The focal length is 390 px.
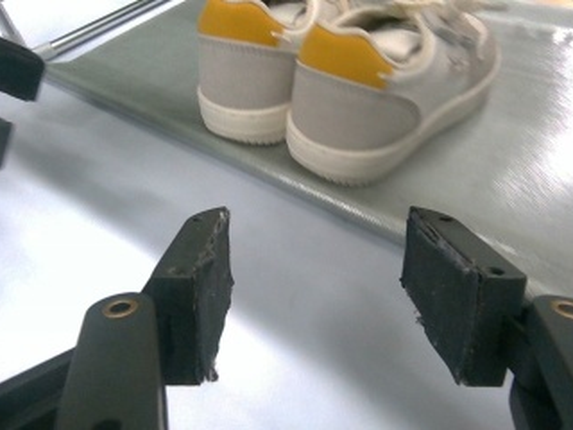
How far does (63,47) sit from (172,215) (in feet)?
0.716

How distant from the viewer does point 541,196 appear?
0.603ft

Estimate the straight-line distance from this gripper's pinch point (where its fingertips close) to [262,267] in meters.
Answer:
0.063

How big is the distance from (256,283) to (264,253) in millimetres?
16

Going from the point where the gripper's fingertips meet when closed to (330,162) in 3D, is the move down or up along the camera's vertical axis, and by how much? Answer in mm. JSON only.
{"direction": "up", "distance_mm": 32}

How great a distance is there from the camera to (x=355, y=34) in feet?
0.519

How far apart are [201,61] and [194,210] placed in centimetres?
7.8

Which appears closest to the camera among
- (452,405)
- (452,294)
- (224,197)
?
(452,294)

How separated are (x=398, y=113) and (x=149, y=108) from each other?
0.158m

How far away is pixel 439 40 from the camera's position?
0.176 metres

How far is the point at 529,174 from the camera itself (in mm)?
193

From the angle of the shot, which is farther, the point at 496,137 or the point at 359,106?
the point at 496,137

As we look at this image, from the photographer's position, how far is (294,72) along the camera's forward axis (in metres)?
0.192

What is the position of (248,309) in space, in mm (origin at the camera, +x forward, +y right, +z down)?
(158, -16, 38)

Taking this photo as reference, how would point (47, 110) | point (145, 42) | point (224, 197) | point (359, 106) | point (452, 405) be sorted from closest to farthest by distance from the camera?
point (452, 405) → point (359, 106) → point (224, 197) → point (47, 110) → point (145, 42)

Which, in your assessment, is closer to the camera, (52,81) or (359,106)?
(359,106)

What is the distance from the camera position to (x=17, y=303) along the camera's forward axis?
166 millimetres

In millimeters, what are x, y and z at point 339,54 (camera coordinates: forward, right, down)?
(160, 22, -66)

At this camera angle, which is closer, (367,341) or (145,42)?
(367,341)

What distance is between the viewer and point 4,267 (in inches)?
7.02

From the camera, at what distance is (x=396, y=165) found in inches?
7.91

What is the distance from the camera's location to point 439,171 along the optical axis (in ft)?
0.650

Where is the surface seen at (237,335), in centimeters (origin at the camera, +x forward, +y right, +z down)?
(15.1, -1.9, 4.7)

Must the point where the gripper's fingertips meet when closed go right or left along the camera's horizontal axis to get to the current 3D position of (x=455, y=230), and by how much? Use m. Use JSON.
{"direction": "right", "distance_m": 0.029}

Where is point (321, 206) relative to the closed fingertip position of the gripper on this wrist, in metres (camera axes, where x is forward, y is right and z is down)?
(0.077, 0.009, -0.010)

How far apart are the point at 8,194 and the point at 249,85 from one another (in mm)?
144

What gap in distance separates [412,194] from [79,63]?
26.3 cm
